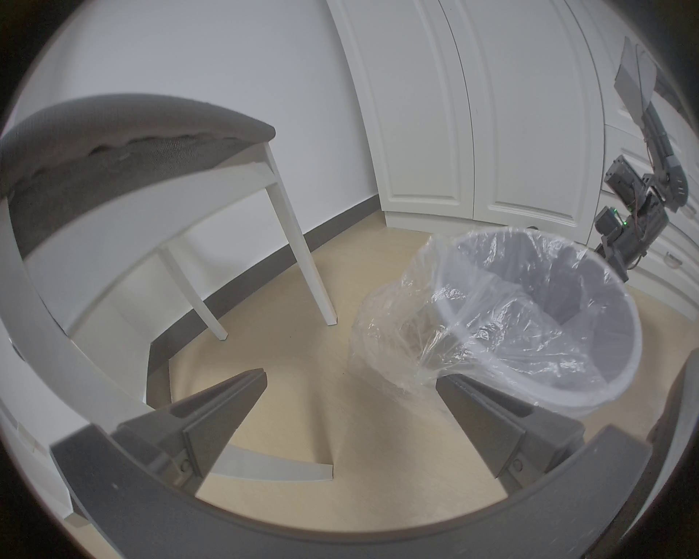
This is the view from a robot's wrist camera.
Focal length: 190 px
How far into the scene is the spot at (398, 397), counting from the camera (centimeters)?
Answer:
29.6 cm.
Which is the closer of the two, the spot at (386, 163) or the spot at (484, 149)?
Answer:
The spot at (484, 149) is closest.
Could you tell me how far apart the spot at (274, 143) and the spot at (386, 163) really are (centimeters)?
Answer:
Looks like 43.8 cm.
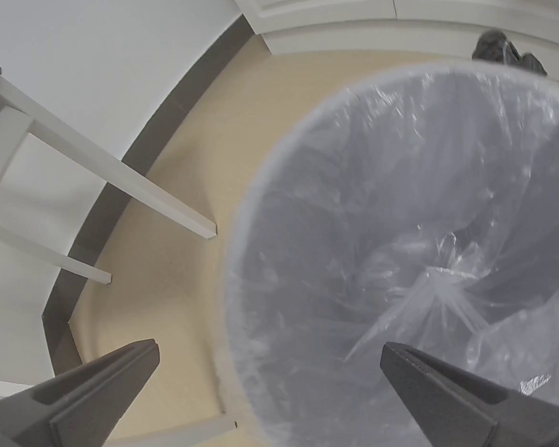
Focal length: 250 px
How far into the scene is the spot at (117, 182), counting from the camera (centimeters)?
Answer:
29.7 cm.
Which is the closer of the two, the spot at (109, 361) or the spot at (98, 336)?
Answer:
The spot at (109, 361) is closest.
Could you tell me how far apart the spot at (417, 132) and the spot at (98, 336) really are (centimeters)?
Answer:
Looks like 75.4 cm.
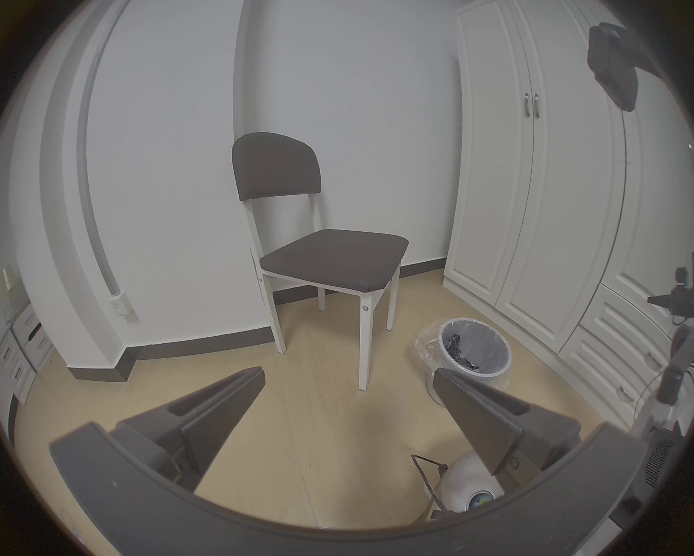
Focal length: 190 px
How far into the scene is the spot at (342, 122), counting from the camera (centimeters)?
Answer:
72.3 cm.
Which is the closer of the two, the spot at (416, 190) or the spot at (205, 345)?
Answer:
The spot at (205, 345) is closest.
Could you tell me how far apart the spot at (416, 190) and the spot at (189, 262) really are (centimeters)?
Answer:
Looks like 117.9 cm.
